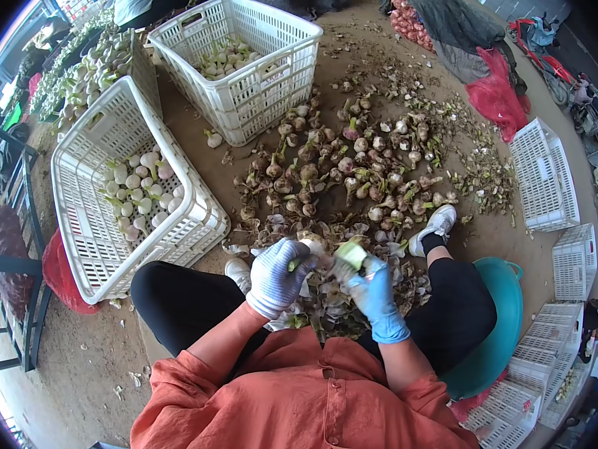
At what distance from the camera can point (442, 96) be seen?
3.111 ft

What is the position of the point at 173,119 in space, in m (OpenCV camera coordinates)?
(-0.571, -0.484, 0.863)

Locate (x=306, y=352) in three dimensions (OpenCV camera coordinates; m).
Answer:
(0.014, 0.238, 0.381)

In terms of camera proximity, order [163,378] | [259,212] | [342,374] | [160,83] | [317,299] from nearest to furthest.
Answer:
[163,378], [342,374], [317,299], [259,212], [160,83]

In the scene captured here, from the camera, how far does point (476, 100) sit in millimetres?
919

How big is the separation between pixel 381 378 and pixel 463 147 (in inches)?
43.28

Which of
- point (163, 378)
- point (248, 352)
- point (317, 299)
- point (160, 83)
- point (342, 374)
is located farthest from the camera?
point (160, 83)

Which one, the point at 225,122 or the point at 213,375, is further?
the point at 225,122

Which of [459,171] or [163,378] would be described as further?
[459,171]

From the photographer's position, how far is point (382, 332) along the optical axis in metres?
0.310

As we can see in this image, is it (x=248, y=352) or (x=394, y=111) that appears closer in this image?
(x=248, y=352)

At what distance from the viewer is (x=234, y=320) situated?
315 millimetres

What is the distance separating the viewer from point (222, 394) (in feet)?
0.771

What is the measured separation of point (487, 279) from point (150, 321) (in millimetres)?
812

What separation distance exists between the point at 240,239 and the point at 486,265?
84.2cm

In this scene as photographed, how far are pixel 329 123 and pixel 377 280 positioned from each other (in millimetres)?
731

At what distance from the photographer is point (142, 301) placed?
0.317m

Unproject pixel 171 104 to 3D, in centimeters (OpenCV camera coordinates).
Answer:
(-60.8, -58.1, 86.7)

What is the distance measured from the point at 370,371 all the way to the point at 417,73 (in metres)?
1.399

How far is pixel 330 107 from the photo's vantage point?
87.5cm

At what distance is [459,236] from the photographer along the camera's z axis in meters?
0.790

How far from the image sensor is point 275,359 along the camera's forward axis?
372mm

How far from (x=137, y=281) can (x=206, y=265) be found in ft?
1.424
